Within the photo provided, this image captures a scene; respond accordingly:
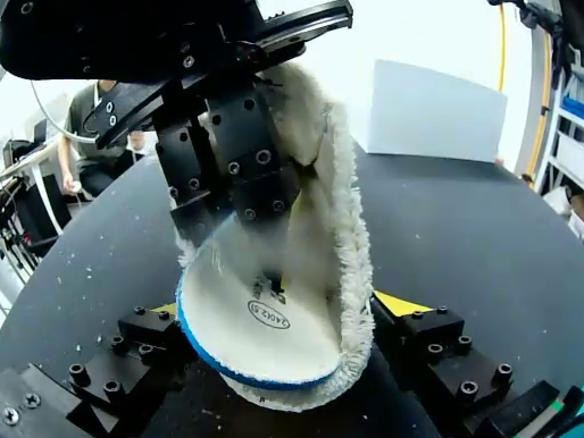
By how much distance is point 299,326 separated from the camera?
0.087 meters

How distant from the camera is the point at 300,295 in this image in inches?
3.90

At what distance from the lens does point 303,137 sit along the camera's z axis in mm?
109

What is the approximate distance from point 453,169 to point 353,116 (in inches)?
7.31

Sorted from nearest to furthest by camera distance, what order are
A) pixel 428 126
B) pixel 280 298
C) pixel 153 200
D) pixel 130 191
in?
pixel 280 298 → pixel 153 200 → pixel 130 191 → pixel 428 126

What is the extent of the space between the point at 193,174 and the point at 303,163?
52 millimetres

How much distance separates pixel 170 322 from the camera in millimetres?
75

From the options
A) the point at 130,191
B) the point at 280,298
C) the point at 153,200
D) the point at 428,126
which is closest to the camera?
the point at 280,298

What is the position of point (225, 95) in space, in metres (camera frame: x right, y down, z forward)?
(-0.025, -0.046, 0.080)

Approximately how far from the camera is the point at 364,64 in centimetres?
28.2

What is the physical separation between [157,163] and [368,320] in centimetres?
36.5

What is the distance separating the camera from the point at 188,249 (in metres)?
0.105

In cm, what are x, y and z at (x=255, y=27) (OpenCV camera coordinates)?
(-1.3, -6.8, 6.5)

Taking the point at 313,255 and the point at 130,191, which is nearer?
the point at 313,255

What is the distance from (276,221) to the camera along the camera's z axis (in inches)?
3.77

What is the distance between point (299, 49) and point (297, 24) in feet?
0.052

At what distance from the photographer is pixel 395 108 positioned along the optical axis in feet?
0.959

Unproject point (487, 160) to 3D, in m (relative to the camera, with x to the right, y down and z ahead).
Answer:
(0.375, -0.109, 0.336)

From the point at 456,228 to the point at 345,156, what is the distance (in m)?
0.149

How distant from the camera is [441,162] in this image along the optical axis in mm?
315

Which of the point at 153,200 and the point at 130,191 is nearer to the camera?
the point at 153,200

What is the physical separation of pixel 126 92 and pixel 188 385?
0.138 metres

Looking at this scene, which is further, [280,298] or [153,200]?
[153,200]
